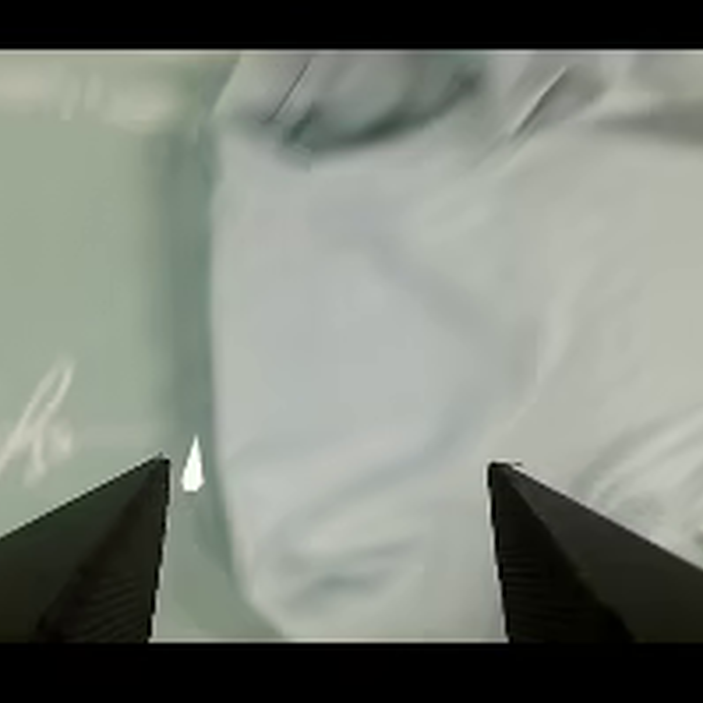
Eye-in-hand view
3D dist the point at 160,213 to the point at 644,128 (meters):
0.191
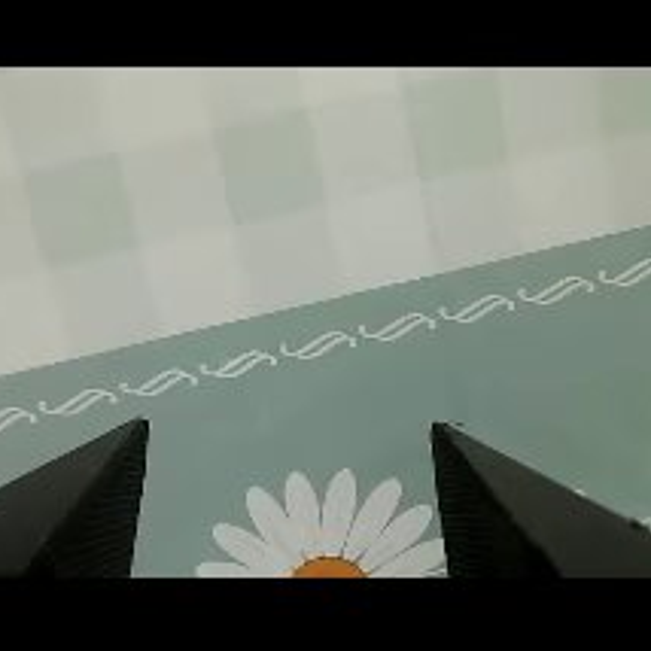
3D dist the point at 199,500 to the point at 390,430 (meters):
0.088
